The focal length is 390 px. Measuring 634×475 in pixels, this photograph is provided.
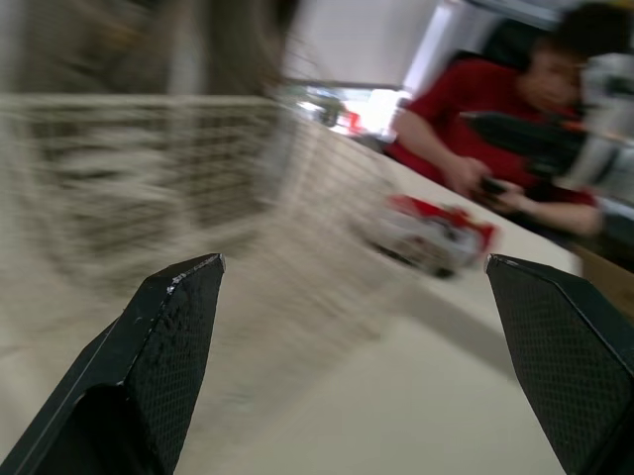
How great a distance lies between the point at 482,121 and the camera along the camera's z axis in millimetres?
346

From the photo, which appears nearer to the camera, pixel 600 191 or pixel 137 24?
pixel 137 24

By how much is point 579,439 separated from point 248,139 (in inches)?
9.54

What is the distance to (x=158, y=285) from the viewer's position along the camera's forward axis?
2.87 inches

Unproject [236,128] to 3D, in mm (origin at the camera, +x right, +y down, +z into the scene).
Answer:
(-57, -70, 256)

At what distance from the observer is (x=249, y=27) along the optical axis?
22.9cm

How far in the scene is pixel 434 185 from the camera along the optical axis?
2.713 feet

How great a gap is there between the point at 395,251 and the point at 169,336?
419mm

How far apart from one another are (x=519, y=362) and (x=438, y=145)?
918 millimetres

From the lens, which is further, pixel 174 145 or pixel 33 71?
pixel 174 145

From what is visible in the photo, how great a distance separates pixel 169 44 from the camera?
0.198 metres

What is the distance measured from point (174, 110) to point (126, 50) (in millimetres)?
42

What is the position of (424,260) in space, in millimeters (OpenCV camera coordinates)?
(124, 33, 471)

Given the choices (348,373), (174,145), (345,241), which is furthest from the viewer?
(345,241)

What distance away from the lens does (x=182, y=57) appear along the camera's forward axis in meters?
0.211

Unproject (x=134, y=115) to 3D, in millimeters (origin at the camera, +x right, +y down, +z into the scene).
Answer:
(-98, -62, 201)

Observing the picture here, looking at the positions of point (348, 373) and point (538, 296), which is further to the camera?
point (348, 373)

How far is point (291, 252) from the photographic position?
0.424 metres

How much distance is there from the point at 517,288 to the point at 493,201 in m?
0.795

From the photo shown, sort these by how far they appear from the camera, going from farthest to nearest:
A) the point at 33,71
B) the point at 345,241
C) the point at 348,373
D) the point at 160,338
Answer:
1. the point at 345,241
2. the point at 348,373
3. the point at 33,71
4. the point at 160,338

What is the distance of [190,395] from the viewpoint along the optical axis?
0.250 ft

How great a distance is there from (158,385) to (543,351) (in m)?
0.072

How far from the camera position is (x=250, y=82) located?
244 mm
